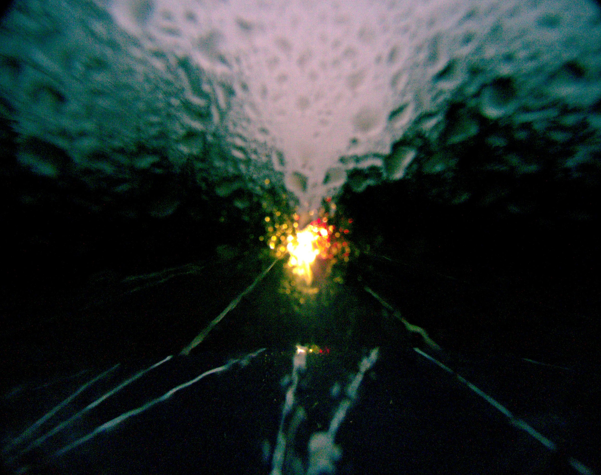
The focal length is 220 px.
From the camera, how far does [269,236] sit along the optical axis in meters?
53.8

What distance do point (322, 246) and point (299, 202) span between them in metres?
36.3

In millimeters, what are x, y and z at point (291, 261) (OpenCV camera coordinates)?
(-523, 1453, 13554)

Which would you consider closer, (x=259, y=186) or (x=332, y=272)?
(x=332, y=272)

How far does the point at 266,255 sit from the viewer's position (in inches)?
749

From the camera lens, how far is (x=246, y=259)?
16.7m

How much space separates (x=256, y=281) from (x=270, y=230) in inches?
2064

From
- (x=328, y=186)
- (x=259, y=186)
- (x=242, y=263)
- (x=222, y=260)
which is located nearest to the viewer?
(x=242, y=263)

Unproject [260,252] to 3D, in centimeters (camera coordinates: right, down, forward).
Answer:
(-397, 150, 2212)

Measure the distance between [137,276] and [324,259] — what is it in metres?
9.83

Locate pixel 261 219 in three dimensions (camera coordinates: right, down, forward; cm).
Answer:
(-830, -369, 4705)

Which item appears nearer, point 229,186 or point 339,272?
point 339,272

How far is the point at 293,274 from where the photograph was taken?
9.18m

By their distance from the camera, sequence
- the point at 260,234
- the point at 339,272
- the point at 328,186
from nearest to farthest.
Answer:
the point at 339,272 → the point at 260,234 → the point at 328,186

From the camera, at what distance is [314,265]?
11713mm

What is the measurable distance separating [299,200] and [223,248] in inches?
2262

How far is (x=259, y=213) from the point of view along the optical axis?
40.7 meters

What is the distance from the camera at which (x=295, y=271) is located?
9.73m

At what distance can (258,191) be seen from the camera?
3331cm

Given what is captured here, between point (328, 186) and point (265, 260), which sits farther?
point (328, 186)

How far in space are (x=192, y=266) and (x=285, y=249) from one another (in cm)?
1138

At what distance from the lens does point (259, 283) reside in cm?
784

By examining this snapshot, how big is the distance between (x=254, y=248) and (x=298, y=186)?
54636mm
